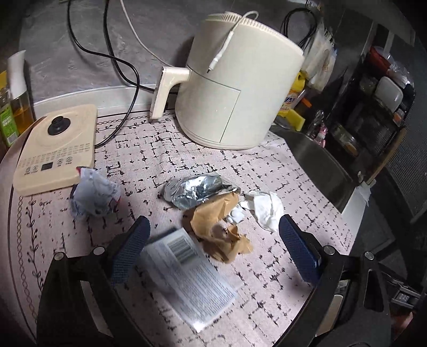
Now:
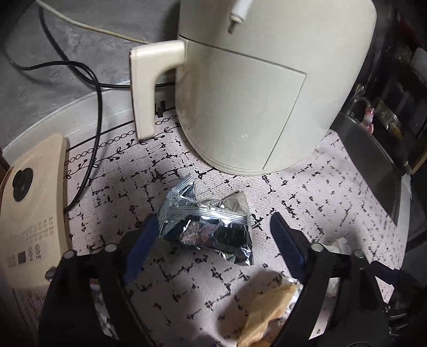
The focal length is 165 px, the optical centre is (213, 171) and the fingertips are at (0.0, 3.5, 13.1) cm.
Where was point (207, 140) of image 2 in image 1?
[191, 123]
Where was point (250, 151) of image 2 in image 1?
[212, 129]
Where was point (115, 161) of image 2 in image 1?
[133, 129]
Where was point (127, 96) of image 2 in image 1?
[145, 95]
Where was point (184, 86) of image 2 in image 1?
[184, 94]
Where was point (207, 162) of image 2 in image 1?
[189, 137]
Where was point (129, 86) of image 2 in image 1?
[147, 88]
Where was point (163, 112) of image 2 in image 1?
[165, 110]
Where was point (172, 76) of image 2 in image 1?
[177, 88]
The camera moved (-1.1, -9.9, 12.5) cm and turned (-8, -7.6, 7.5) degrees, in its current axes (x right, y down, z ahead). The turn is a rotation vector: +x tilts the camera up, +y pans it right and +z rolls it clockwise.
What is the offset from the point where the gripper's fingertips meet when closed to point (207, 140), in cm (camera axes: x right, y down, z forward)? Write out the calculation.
In image 1: (191, 123)
Lens distortion: too large to triangulate
Depth ~ 16.3 cm
Right of the camera = (x - centre x) * depth / focal length = (207 - 213) * 16.3 / 165 = -0.6 cm
Down from the camera = (y - centre y) * depth / focal length = (140 - 171) * 16.3 / 165 = -3.1 cm
Offset = (right, down, depth) - fingertips = (-0.6, -3.1, 16.3) - (0.0, 3.5, 13.1) = (-0.6, -6.6, 3.2) cm
Is that point where the fingertips would close? no
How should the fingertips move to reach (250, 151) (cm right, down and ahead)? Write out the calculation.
In image 1: (212, 129)
Lens distortion: small
Without the rotation = (212, 129) rotated by (8, 7.6, -7.5) degrees = (227, 102)
Shift in y = 102 - 151 = -49 px
Pixels from centre = 102 - 171 = -69 px
Depth = (focal length * move down - pixels from centre * move ahead) / shift = (165 * (-9.9) - (-69) * 12.5) / (-49) = (-1633.5 - (-862.5)) / (-49) = -771 / (-49) = 15.7 cm
Right of the camera = (x - centre x) * depth / focal length = (250 - 213) * 15.7 / 165 = 3.5 cm
Down from the camera = (y - centre y) * depth / focal length = (151 - 171) * 15.7 / 165 = -1.9 cm
Offset = (right, down, depth) - fingertips = (3.5, -1.9, 15.7) - (0.0, 3.5, 13.1) = (3.5, -5.4, 2.6) cm
Is that point where the fingertips would close? no
